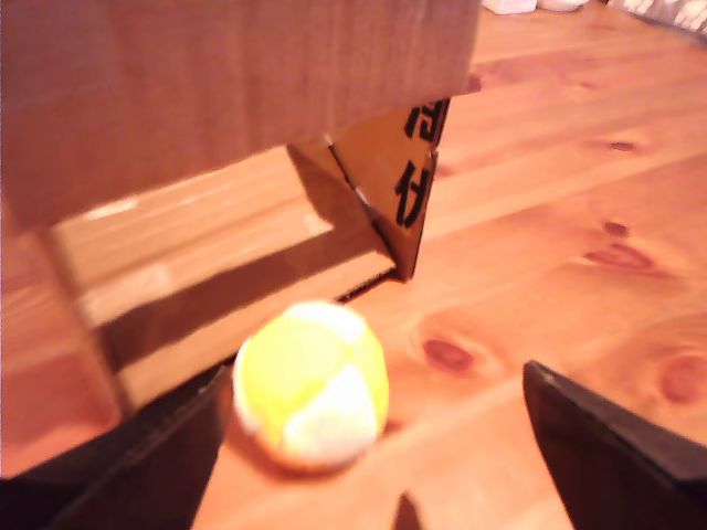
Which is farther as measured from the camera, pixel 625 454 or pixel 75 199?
pixel 75 199

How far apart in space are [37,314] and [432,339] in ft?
0.57

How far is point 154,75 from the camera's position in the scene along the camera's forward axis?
114mm

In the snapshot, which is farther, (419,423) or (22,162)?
(419,423)

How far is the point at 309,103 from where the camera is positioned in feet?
0.47

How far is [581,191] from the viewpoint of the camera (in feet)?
1.02

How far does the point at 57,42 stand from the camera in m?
0.10

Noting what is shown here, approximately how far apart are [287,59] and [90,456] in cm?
10.2

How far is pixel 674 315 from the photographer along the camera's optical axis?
244 mm

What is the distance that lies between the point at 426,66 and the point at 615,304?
6.22 inches

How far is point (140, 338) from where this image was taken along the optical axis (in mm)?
195

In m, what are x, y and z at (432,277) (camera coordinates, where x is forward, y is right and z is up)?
(0.251, 0.038, -0.004)

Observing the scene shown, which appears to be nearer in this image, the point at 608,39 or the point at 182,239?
the point at 182,239

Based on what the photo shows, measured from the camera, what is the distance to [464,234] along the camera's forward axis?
0.28 metres

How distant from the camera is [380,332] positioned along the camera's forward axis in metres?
0.22

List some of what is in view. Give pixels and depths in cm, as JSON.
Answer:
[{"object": "tower", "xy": [221, 88], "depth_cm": 12.5}, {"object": "ball", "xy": [312, 381], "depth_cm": 16.5}]

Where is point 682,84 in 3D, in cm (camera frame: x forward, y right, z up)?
(42.9, 28.0, 15.9)

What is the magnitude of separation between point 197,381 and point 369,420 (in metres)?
0.07
